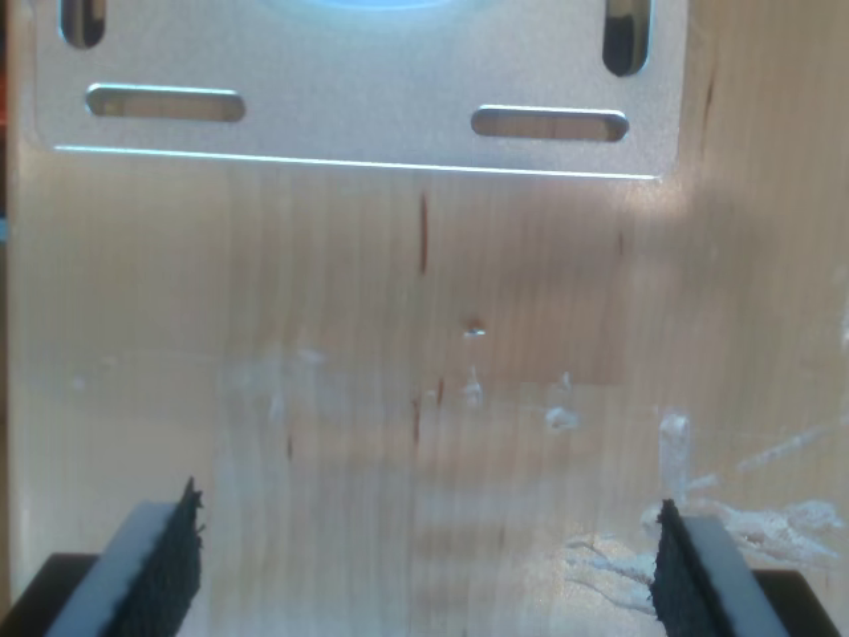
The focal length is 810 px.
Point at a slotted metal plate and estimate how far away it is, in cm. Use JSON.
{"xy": [360, 126], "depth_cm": 16.0}
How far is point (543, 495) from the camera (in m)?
0.17
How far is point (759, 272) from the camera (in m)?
0.17
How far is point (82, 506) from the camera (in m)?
0.17
